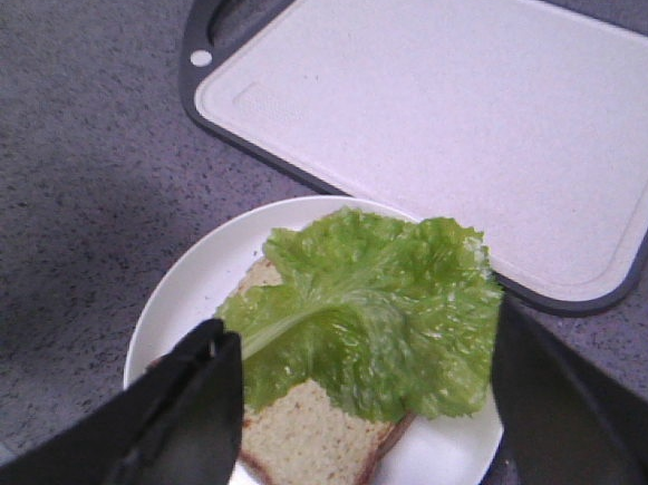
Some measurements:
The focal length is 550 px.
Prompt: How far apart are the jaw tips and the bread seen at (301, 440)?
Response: It measures 5.8 inches.

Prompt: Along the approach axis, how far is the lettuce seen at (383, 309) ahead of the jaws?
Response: 4.7 inches.

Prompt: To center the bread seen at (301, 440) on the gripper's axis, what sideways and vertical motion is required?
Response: The gripper should go 1.0 inches left and 4.4 inches down.

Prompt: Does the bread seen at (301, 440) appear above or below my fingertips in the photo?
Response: In the photo, the bread seen at (301, 440) is below the fingertips.

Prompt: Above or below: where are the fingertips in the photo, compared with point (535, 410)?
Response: The fingertips appear above point (535, 410) in the photo.

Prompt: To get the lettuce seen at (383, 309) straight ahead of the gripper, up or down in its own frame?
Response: Move down.

